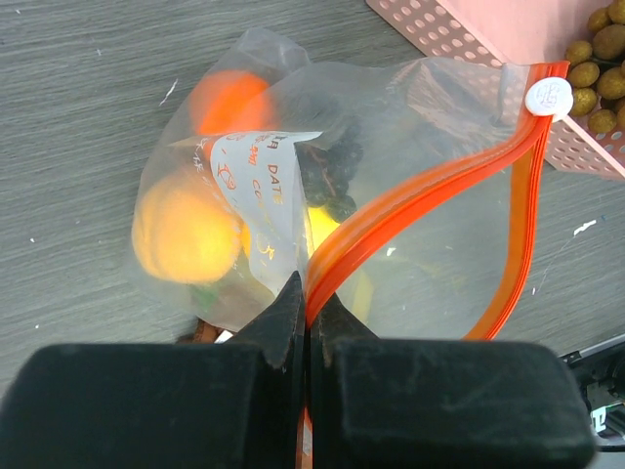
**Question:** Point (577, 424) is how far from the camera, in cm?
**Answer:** That's 3.0 cm.

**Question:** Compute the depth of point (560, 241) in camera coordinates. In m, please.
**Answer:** Point (560, 241) sits about 0.422 m away.

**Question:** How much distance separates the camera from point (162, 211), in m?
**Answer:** Roughly 0.281 m from the viewpoint.

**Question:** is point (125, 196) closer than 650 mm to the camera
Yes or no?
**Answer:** Yes

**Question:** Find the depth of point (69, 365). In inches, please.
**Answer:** Looks like 1.3 in.

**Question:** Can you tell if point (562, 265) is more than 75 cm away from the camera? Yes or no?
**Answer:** No

